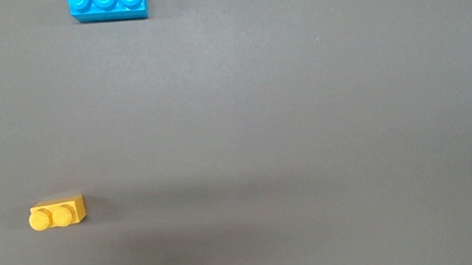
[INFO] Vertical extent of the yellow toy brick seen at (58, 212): 5.3 centimeters
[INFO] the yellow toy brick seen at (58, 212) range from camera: 51.5 centimeters
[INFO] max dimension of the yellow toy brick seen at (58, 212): 7.4 centimeters
